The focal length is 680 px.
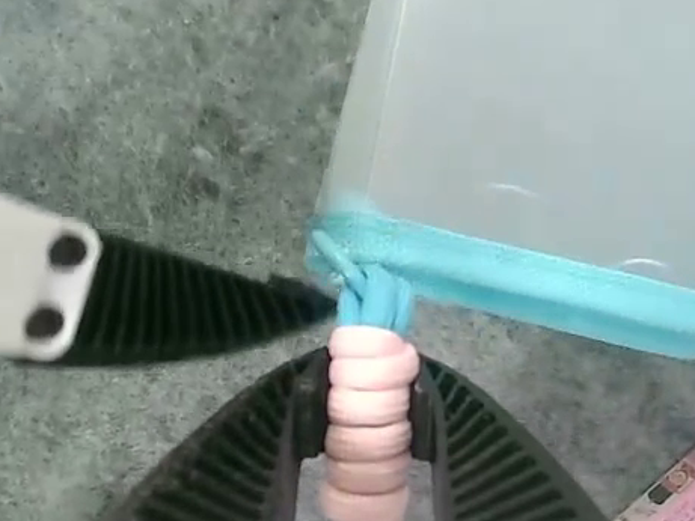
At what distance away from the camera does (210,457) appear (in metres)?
0.10

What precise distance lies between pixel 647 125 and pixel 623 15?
37 mm

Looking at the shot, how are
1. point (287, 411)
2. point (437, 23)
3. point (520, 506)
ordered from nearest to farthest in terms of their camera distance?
point (520, 506) < point (287, 411) < point (437, 23)

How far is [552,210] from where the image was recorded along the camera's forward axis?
0.22 metres

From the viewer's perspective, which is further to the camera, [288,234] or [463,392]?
[288,234]

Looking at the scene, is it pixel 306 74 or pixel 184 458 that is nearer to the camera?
pixel 184 458

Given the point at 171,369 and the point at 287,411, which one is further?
the point at 171,369

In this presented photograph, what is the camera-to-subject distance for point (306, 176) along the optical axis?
22.3 cm

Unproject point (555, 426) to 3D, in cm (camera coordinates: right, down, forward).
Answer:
(7.2, 5.8, 22.9)

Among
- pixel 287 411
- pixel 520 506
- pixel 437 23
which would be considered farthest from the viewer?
pixel 437 23

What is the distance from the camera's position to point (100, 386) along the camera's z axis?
229 mm

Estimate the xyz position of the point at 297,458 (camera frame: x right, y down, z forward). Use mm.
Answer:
(-8, 33, 113)

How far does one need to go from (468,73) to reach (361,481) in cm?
14.3

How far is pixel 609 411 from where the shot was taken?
22.9 centimetres

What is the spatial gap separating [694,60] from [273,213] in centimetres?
14.8

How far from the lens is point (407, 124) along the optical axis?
8.50 inches

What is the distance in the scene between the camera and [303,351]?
228 mm

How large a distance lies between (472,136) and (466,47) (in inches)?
1.12

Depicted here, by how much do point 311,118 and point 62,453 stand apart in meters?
0.14

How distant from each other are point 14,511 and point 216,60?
15.9cm

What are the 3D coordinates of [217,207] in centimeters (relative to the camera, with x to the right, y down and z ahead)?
(-4.1, -1.7, 22.3)

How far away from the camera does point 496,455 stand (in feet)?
0.33

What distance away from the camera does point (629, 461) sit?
0.756 ft
